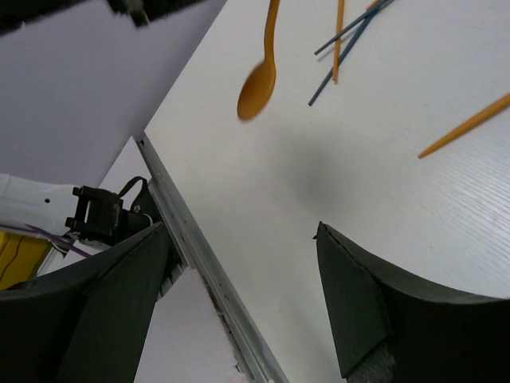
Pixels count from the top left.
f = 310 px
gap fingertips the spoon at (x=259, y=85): 113 mm.
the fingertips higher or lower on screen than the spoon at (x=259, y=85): Lower.
